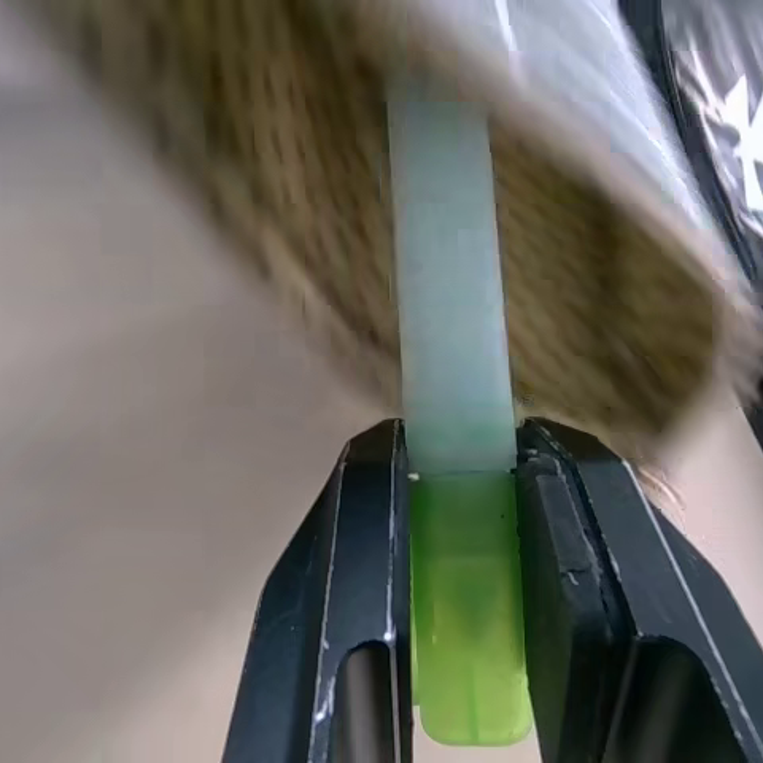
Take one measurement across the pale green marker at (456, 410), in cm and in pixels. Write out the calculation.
Actual size ≈ 1.5 cm
Opposite edges: (404, 414), (512, 407)
Size in the image = √((512 − 404)² + (414 − 407)²) = 108 px
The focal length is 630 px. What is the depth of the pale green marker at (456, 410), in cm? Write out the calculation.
Distance from the camera = focal length × actual size / size in the image = 630 × 1.5 / 108 = 8.8 cm
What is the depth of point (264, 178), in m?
0.141
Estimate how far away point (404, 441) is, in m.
0.087
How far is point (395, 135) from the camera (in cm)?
8.9
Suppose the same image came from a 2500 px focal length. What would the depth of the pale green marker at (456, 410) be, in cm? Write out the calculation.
Distance from the camera = focal length × actual size / size in the image = 2500 × 1.5 / 108 = 34.7 cm
